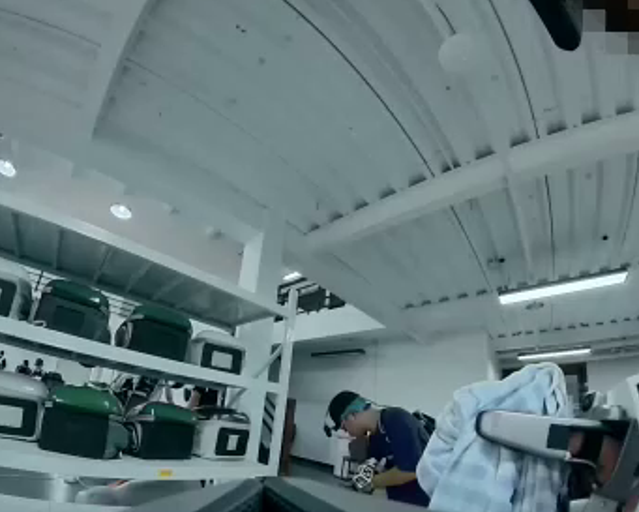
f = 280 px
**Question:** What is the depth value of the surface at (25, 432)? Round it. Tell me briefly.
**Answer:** Around 0.5 meters.

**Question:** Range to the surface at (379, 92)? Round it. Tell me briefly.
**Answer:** It's roughly 1.5 meters from the lens.

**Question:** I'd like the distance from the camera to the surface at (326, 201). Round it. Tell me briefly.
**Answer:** 2.3 meters from the camera.

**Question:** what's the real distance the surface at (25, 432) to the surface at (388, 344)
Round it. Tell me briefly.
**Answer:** About 4.8 meters, straight-line.

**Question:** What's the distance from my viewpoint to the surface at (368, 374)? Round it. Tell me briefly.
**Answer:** Approximately 4.6 meters.

